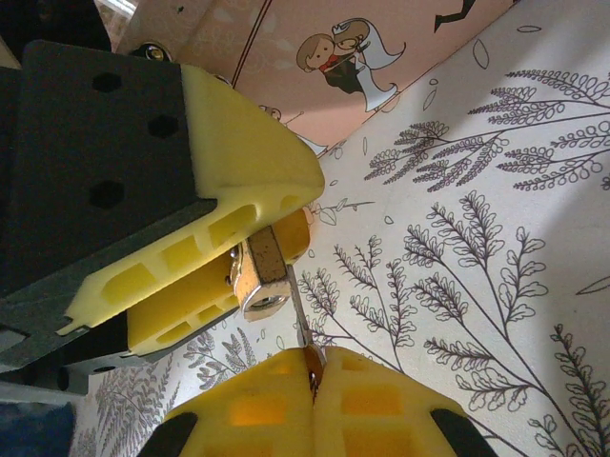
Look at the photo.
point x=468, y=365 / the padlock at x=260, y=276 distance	55 millimetres.
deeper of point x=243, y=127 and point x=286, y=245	Point x=286, y=245.
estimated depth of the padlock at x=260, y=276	85 millimetres.
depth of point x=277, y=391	71 millimetres.
